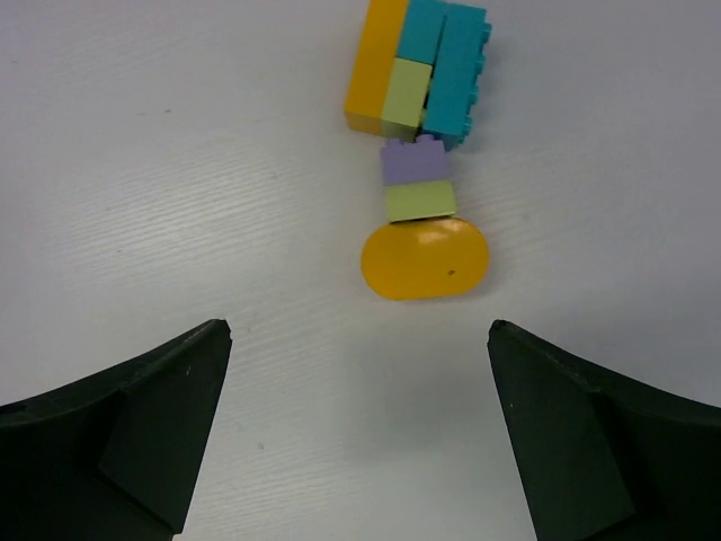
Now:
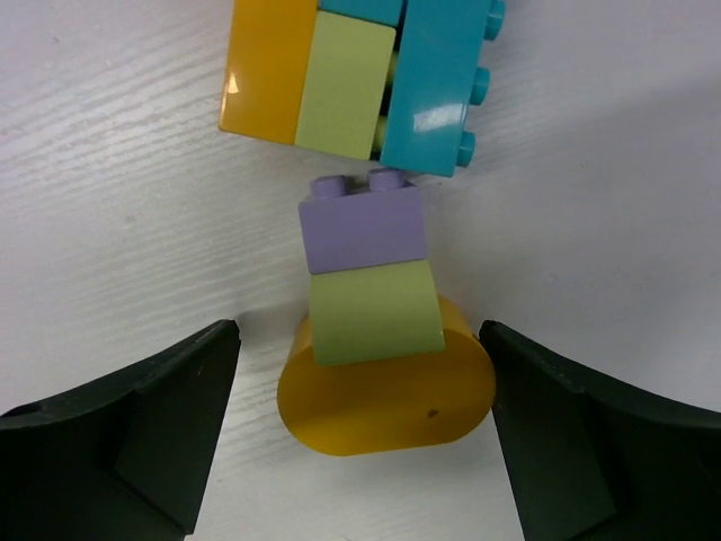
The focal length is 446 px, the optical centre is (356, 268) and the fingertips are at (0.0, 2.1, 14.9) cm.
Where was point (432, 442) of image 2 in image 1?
[449, 293]
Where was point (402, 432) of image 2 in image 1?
[433, 284]
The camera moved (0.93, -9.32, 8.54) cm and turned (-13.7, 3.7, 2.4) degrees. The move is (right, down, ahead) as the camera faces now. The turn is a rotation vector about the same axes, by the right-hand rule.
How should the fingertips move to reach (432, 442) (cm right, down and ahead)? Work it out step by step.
In image 1: (449, 293)
Lens distortion: small
Without the rotation = (449, 293) rotated by (13.7, -3.7, -2.4) degrees = (419, 182)
Disparity in y = 182 - 442 = -260 px
Pixels from centre = 182 - 268 = -86 px
Depth = (focal length * move down - pixels from centre * move ahead) / disparity = (446 * (-9.32) - (-86) * 8.54) / (-260) = (-4156.72 - (-734.44)) / (-260) = -3422.28 / (-260) = 13.2 cm
Right of the camera = (x - centre x) * depth / focal length = (432 - 356) * 13.2 / 446 = 2.2 cm
Down from the camera = (y - centre y) * depth / focal length = (442 - 268) * 13.2 / 446 = 5.1 cm
From the fingertips = (right, down, depth) - fingertips = (2.2, 5.1, 13.2) - (0.0, 2.1, 14.9) = (2.2, 3.0, -1.7) cm
Between the fingers? maybe
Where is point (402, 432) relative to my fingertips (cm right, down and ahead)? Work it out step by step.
In image 1: (433, 284)
Lens distortion: small
Without the rotation = (433, 284) rotated by (13.7, -3.7, -2.4) degrees = (403, 174)
Disparity in y = 174 - 432 = -258 px
Pixels from centre = 174 - 268 = -94 px
Depth = (focal length * move down - pixels from centre * move ahead) / disparity = (446 * (-9.32) - (-94) * 8.54) / (-258) = (-4156.72 - (-802.76)) / (-258) = -3353.96 / (-258) = 13.0 cm
Right of the camera = (x - centre x) * depth / focal length = (402 - 356) * 13.0 / 446 = 1.3 cm
Down from the camera = (y - centre y) * depth / focal length = (432 - 268) * 13.0 / 446 = 4.8 cm
From the fingertips = (right, down, depth) - fingertips = (1.3, 4.8, 13.0) - (0.0, 2.1, 14.9) = (1.3, 2.7, -1.9) cm
Between the fingers? maybe
